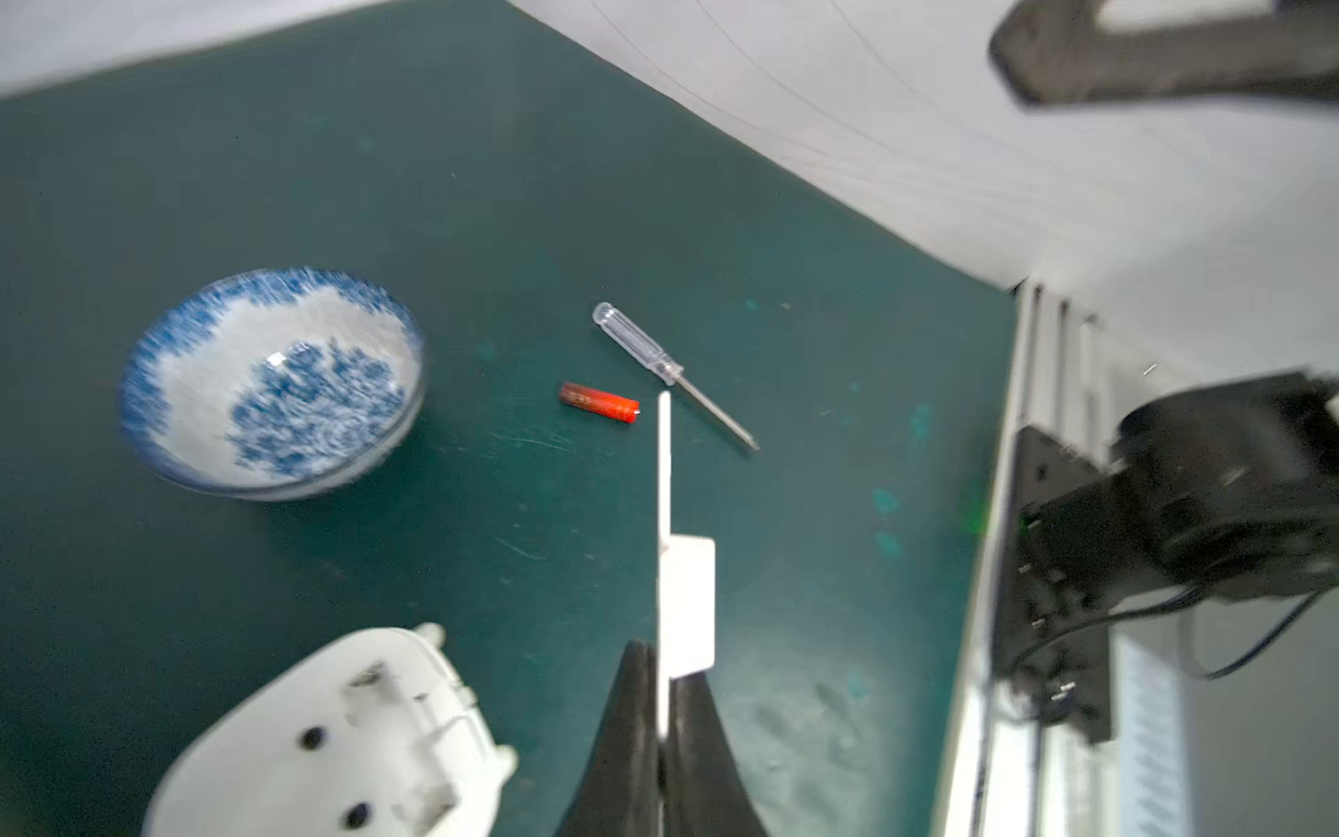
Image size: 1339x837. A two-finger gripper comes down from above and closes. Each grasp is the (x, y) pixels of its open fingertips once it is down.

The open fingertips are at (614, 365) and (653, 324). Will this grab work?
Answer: Yes

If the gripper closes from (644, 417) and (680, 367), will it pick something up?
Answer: No

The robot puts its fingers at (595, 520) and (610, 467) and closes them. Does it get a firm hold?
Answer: No

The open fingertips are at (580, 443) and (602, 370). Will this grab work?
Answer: Yes

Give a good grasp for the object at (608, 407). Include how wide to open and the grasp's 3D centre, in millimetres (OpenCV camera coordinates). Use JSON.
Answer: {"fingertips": [[591, 429], [605, 385]], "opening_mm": 32, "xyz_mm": [-41, 0, 295]}

